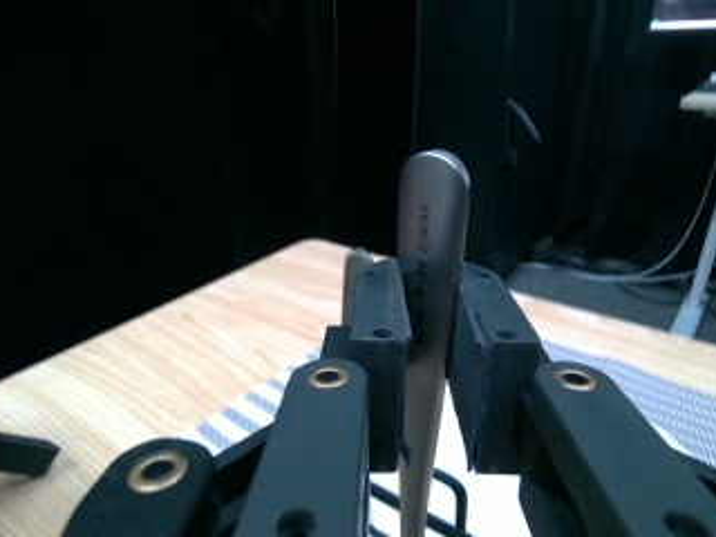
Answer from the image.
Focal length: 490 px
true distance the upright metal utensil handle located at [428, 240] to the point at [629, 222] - 2.1 meters
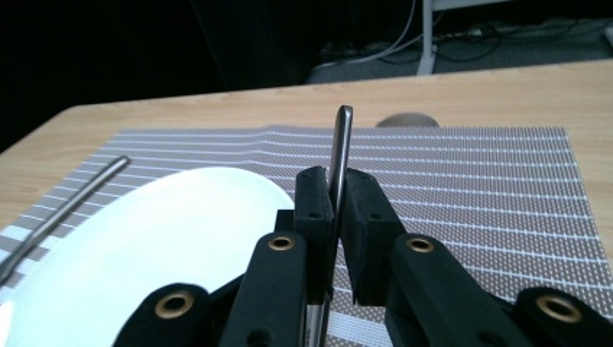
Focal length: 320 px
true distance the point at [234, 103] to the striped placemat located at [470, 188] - 0.3 meters
